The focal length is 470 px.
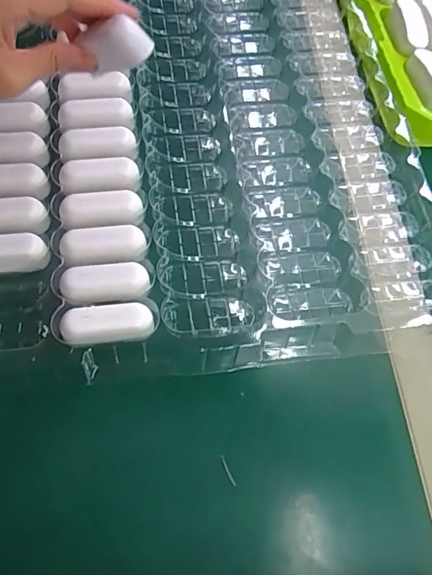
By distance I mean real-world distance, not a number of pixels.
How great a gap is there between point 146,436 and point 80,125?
0.251 meters

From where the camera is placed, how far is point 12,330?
0.339 m

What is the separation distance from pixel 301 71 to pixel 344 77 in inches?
1.81

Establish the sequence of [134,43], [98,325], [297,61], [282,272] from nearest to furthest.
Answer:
[134,43], [98,325], [282,272], [297,61]

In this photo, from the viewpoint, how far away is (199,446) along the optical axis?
0.340 m

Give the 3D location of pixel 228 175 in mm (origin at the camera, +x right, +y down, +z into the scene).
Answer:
(10, -96, 399)

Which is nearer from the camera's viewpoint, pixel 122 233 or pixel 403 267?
pixel 122 233

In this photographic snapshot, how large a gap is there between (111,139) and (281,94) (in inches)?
6.90

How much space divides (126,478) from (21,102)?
0.305 metres

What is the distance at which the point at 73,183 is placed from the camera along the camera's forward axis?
14.14 inches

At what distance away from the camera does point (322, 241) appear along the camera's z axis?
0.395 metres

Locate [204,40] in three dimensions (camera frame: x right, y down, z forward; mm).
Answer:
(-11, -247, 451)

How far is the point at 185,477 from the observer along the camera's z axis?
335 millimetres

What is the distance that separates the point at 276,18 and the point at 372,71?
111 mm

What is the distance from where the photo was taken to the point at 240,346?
340 mm

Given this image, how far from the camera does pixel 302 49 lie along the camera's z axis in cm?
46.6

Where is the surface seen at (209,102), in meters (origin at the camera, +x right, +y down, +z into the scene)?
(-0.006, -0.174, 0.429)

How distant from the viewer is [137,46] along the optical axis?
0.920 ft

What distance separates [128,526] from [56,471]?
60mm

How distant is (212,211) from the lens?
1.291ft

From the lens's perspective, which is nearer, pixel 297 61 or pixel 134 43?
pixel 134 43

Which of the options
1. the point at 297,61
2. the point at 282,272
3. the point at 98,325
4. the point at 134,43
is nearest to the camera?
the point at 134,43

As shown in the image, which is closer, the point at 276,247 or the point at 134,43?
the point at 134,43
